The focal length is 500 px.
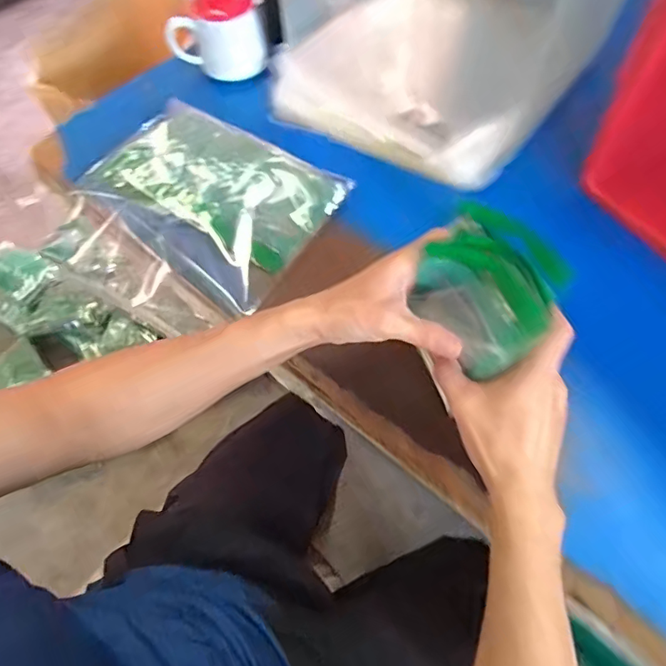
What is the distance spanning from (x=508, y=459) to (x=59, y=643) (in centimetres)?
30.4

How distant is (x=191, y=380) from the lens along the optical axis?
0.417m

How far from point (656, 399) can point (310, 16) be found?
741mm

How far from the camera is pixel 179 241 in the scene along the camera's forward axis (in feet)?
1.926

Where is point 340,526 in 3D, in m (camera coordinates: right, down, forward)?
(0.018, 0.443, 1.137)

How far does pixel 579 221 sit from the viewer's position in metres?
0.668

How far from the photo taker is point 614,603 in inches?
15.60

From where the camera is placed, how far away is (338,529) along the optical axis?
1129mm

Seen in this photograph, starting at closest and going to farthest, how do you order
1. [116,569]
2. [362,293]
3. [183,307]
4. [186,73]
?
[362,293] < [116,569] < [183,307] < [186,73]

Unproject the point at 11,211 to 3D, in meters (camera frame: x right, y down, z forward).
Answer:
(-1.126, -0.427, 1.743)

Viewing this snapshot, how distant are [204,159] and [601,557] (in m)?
0.696

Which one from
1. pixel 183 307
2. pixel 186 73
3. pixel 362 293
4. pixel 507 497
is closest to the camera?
pixel 507 497

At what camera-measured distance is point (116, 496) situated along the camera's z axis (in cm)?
119.1

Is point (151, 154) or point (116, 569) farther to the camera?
point (151, 154)

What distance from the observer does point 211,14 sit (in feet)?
2.144

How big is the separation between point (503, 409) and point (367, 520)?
907mm

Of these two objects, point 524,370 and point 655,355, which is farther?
point 655,355

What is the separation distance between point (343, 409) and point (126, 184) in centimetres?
40.7

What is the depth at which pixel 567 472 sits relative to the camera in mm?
694

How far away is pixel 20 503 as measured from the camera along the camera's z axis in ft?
3.735

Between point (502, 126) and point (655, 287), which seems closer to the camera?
point (502, 126)

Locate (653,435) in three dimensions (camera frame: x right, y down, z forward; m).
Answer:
(0.418, 0.134, 0.649)

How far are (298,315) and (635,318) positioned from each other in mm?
512
